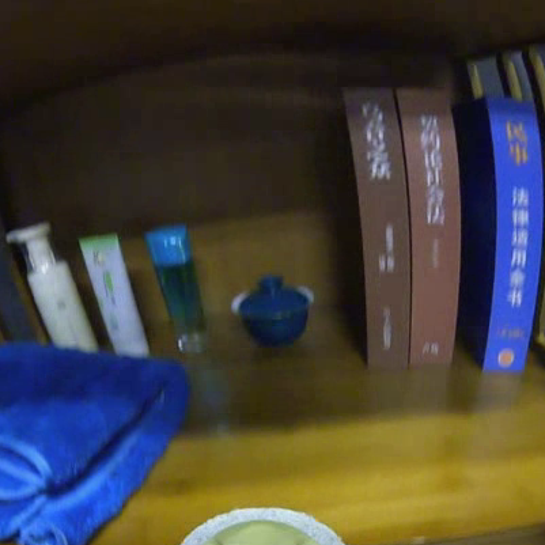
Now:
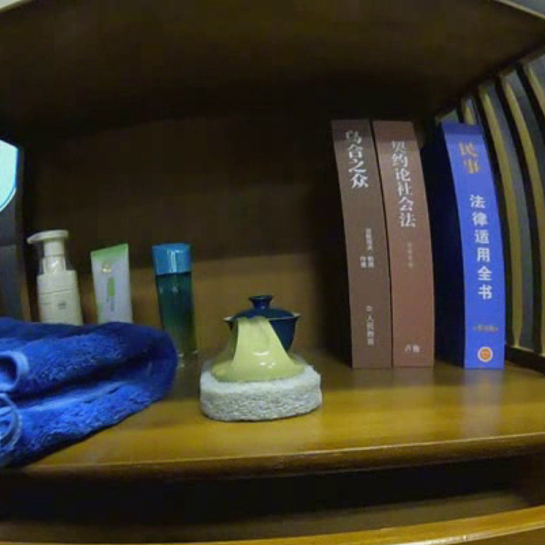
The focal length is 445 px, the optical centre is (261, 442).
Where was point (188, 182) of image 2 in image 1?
[175, 138]
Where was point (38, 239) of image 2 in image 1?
[19, 238]
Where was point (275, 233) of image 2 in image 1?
[282, 188]
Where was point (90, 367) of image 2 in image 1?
[106, 442]
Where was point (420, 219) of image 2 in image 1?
[450, 211]
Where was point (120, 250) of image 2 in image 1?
[110, 239]
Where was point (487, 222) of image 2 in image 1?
[528, 220]
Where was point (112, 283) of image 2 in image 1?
[108, 276]
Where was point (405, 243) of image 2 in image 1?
[431, 241]
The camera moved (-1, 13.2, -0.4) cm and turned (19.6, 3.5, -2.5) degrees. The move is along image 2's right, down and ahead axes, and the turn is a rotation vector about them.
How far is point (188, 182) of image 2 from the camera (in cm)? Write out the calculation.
In image 1: (175, 138)
Lens distortion: too large to triangulate
Depth by eye ≈ 43.9 cm
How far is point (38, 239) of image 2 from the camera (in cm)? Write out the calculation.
In image 1: (19, 238)
Lens distortion: too large to triangulate
Depth by eye ≈ 37.0 cm
